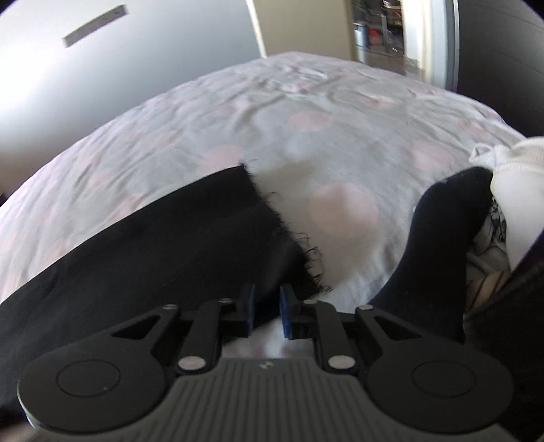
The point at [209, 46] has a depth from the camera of 1282 mm.
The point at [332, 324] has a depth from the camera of 77 mm.
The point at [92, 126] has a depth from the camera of 1280 mm.
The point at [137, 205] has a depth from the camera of 314 mm.
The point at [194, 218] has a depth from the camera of 256 mm.
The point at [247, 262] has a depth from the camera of 214 mm.
